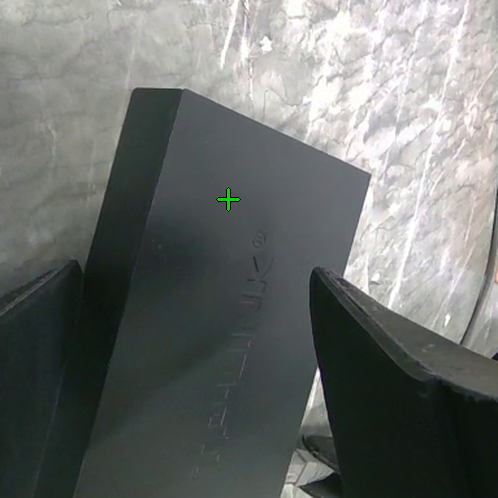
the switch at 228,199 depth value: 154 mm
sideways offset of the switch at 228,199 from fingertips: right by 11 mm
